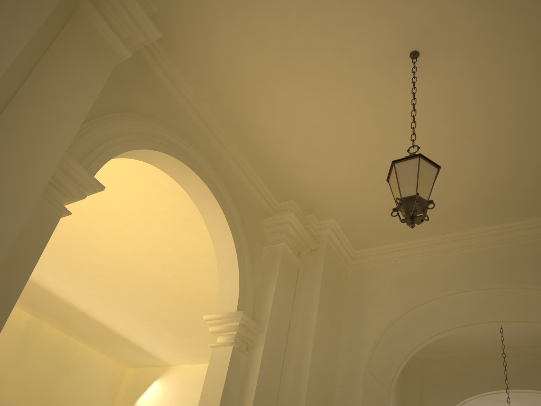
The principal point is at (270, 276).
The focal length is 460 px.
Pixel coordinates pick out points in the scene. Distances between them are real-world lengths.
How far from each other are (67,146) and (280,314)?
3.87 m

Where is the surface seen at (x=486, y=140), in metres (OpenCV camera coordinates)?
(2.86, -1.80, 6.13)

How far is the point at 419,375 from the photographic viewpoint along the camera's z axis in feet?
38.1

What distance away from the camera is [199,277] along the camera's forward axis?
421 inches

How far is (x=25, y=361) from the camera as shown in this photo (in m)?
14.2

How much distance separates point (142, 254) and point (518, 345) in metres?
8.80

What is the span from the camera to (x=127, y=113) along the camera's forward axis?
523 cm

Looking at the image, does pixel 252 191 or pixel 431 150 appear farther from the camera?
pixel 252 191

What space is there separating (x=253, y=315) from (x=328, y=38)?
377 centimetres

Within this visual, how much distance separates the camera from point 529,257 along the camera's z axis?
709 centimetres

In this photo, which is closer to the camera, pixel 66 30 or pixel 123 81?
pixel 66 30

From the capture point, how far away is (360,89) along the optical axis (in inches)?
229

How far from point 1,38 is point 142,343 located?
1231cm

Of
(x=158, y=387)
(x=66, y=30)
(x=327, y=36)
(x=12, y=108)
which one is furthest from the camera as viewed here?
(x=158, y=387)

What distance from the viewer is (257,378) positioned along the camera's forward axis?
6217 mm

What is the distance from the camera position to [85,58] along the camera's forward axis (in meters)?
4.45

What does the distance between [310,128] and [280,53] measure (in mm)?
1162

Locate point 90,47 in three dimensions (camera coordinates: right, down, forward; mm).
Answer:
(-1760, -2239, 4527)

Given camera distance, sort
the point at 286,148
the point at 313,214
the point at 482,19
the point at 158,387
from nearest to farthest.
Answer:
the point at 482,19 → the point at 286,148 → the point at 313,214 → the point at 158,387

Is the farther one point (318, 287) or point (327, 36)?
point (318, 287)

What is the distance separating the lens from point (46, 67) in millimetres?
4068

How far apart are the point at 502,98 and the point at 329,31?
2243mm

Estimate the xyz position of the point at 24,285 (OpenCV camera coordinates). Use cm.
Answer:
(-206, 7, 387)
